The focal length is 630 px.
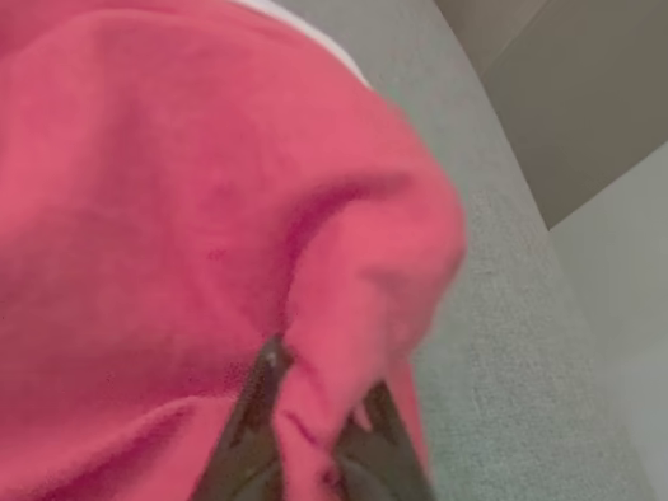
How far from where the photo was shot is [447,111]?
0.967ft

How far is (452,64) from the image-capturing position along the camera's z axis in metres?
0.324

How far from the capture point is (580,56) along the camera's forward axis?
0.398m

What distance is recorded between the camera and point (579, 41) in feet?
1.265

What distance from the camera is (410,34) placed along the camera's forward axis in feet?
1.048

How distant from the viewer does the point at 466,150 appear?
28.4 centimetres

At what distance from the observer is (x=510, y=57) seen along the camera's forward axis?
38.2cm

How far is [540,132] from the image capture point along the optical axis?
0.454 meters

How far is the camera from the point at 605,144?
1.604ft
